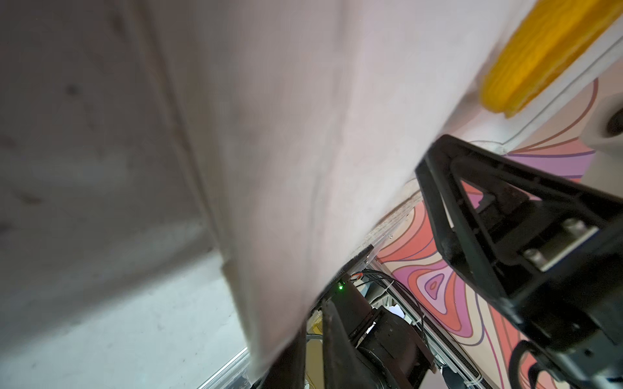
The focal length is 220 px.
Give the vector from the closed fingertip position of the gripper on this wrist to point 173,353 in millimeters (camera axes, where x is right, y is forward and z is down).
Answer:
(-71, 15, 26)

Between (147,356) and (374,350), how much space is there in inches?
9.52

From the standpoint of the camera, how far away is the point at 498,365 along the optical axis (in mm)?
510

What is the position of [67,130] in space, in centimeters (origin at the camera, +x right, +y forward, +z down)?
(-3.7, 3.3, -0.9)

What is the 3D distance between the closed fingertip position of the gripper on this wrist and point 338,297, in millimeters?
232

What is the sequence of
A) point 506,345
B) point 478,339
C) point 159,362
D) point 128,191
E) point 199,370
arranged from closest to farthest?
point 128,191, point 159,362, point 199,370, point 506,345, point 478,339

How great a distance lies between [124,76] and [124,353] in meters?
0.094

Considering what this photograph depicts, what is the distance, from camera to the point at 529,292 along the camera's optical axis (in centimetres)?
10.6

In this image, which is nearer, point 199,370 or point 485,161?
point 485,161

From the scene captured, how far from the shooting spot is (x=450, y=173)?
4.93 inches

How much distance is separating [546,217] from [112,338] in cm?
19.5

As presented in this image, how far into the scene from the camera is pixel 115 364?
8.0 cm

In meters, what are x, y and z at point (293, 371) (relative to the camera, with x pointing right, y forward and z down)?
(-0.005, 0.061, 0.047)

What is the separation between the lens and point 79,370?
0.223ft

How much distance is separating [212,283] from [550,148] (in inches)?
19.33

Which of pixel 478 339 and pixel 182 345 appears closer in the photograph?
pixel 182 345

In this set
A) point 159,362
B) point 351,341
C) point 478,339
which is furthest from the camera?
point 478,339

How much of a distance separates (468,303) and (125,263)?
0.662 meters

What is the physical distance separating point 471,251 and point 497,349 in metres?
0.591

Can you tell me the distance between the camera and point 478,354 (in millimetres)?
539

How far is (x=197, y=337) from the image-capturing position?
0.118 m

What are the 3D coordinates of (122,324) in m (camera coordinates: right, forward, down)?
(-0.060, 0.068, 0.039)

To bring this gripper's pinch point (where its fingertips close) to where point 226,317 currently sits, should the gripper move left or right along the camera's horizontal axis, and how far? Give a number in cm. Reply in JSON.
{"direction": "left", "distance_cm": 5.0}

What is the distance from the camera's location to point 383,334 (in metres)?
0.270

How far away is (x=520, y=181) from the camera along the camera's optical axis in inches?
4.51

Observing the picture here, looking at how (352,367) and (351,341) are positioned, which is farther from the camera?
(351,341)

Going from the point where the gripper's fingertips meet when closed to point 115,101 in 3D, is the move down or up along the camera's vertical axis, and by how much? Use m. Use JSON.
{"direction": "up", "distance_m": 0.064}
